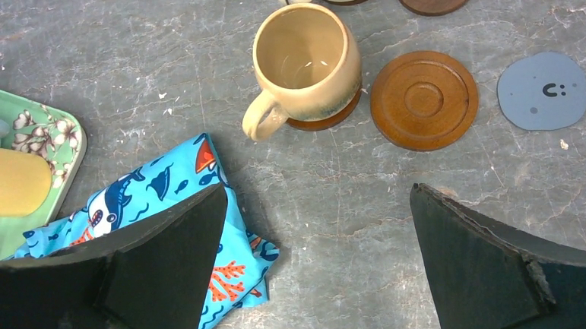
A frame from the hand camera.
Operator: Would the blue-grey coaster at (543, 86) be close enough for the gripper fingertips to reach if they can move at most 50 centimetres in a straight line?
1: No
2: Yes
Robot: 2
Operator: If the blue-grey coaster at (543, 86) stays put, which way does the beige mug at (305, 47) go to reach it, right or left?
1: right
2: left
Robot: 1
